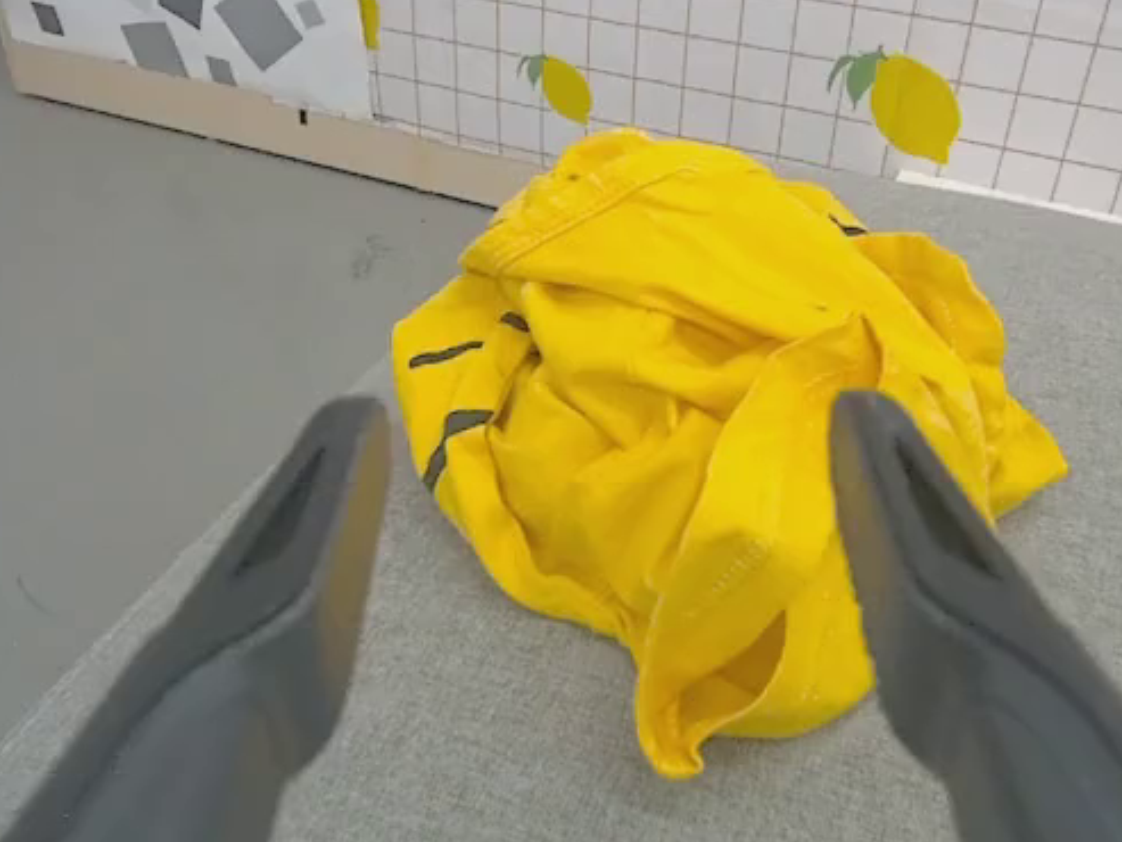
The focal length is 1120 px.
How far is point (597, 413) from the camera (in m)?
0.296
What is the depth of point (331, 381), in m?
1.012
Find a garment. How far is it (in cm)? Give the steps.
Location: (672, 303)
Opposite edges: (514, 595), (928, 242)
Span in the image = √((928 - 514)² + (595 - 242)²) = 544 px
True span ≈ 14.9 cm
Distance from the camera = focal length · true span / span in the image = 1120 · 14.9 / 544 = 30.7 cm
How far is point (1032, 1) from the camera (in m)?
0.907
